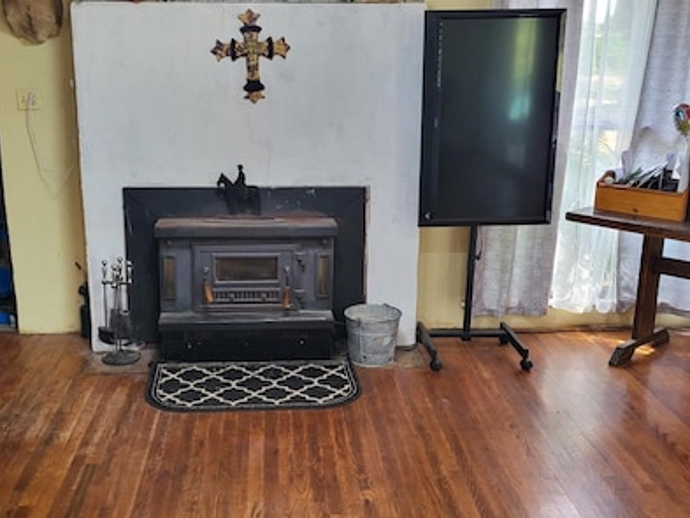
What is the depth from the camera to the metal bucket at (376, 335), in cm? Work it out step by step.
Edges: (372, 303), (372, 367)
Physical size across the line of sight ≈ 28.7 cm
Size in pixels = 367 − 303 = 64 px
Focal length ≈ 830 px
Depth = focal length × physical size ÷ size in pixels = 830 × 28.7 ÷ 64 = 372.2 cm
